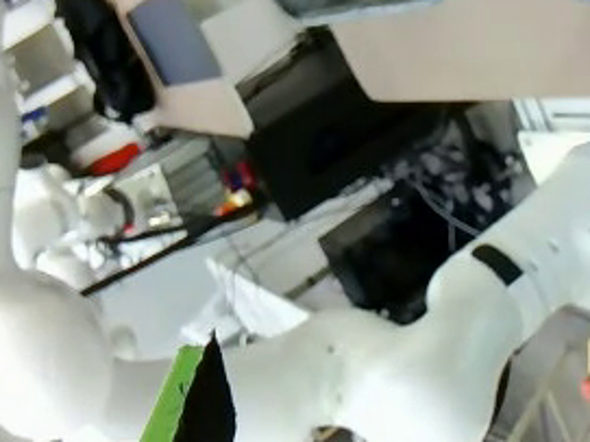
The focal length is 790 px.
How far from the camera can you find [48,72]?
17.289ft

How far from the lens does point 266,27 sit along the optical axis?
3.017 metres

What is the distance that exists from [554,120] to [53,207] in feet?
3.306

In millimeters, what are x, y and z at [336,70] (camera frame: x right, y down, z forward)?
(96, -357, 1883)

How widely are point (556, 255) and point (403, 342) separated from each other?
181 millimetres

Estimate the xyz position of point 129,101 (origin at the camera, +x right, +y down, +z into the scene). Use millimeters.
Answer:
(-485, -341, 2279)

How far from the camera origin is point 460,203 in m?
2.759

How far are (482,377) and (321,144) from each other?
119.8cm

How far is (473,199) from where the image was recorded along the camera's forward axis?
8.800 feet

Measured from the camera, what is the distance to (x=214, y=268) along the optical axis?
8.686 feet

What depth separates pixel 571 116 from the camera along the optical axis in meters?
0.839

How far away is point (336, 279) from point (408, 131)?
1025 millimetres

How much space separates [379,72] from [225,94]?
101.8 cm

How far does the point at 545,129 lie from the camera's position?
2.939 feet

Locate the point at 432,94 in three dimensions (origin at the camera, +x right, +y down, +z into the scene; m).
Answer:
(0.136, -0.126, 0.784)

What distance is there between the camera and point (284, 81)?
1.880m

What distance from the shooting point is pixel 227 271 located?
8.503 ft
